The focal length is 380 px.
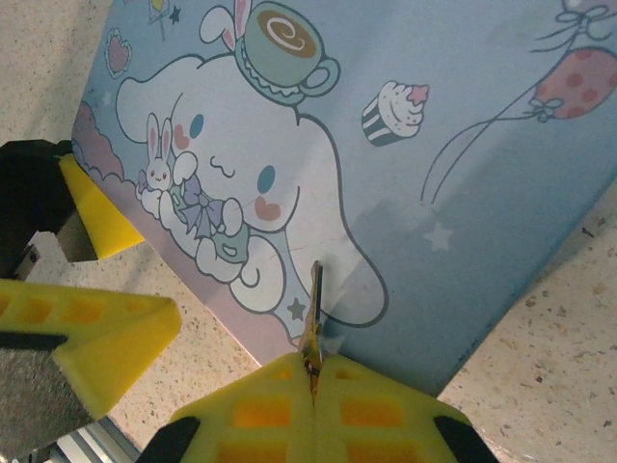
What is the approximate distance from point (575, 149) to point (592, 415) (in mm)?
107

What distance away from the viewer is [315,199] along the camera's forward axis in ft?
0.32

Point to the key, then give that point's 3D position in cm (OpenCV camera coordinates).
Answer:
(314, 301), at (0.1, 1.6, 9.3)

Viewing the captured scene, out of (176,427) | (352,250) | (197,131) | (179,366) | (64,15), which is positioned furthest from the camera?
(64,15)

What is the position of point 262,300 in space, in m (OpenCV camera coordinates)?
(-0.013, 0.018, 0.107)

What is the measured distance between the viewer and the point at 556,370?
132 mm

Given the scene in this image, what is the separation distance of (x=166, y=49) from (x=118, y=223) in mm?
86

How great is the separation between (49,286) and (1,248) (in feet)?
0.22

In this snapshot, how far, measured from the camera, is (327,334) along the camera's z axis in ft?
0.31

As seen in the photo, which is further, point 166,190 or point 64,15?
point 64,15

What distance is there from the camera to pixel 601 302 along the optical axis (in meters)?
0.13

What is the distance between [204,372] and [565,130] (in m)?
0.22

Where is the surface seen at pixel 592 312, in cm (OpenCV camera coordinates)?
(9.6, 2.6, 12.7)

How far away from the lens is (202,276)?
119 millimetres

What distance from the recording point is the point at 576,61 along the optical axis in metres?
0.07

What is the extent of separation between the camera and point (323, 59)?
96mm

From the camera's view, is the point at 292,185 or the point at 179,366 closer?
the point at 292,185

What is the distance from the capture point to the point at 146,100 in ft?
0.44
